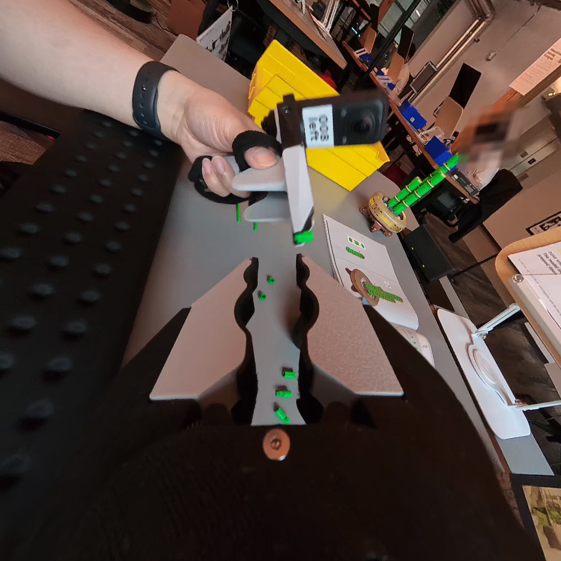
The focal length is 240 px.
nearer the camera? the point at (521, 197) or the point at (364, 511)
The point at (364, 511), by the look of it.
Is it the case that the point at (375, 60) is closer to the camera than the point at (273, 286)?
No.
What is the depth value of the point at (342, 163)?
Around 502 mm.
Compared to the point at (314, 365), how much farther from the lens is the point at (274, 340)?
It's 169 mm farther away.
